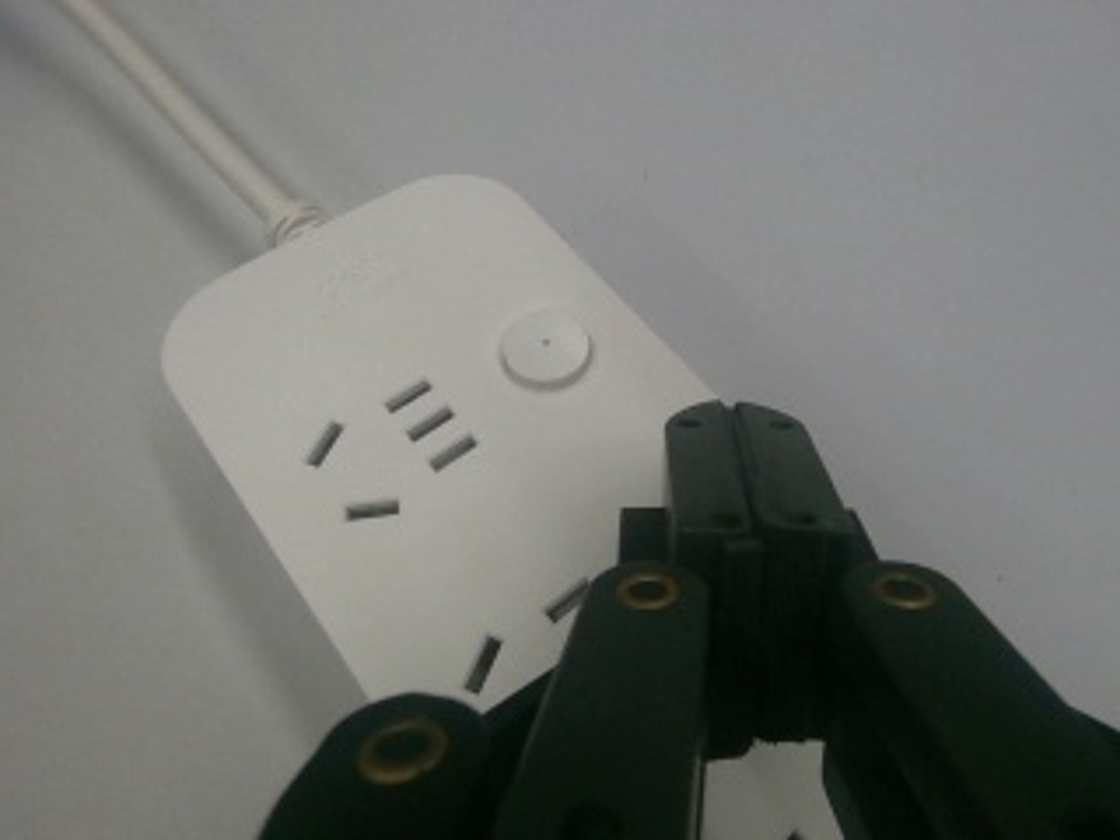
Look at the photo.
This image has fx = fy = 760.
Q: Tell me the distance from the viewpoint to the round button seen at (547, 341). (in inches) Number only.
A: 4.9
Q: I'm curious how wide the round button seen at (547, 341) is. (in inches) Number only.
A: 0.6
